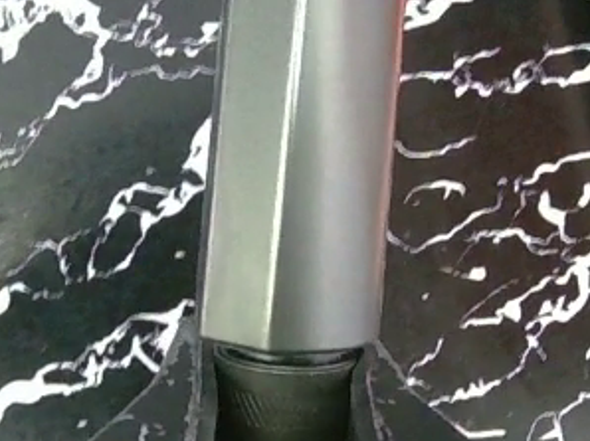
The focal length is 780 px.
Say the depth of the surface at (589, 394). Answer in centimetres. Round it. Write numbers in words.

thirty-two centimetres

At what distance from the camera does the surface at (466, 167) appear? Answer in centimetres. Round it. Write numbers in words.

thirty-four centimetres

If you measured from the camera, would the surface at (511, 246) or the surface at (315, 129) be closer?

the surface at (315, 129)

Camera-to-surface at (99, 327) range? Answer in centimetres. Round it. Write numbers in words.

twenty-eight centimetres

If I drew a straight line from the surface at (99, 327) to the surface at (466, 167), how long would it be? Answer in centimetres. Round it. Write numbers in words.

seventeen centimetres

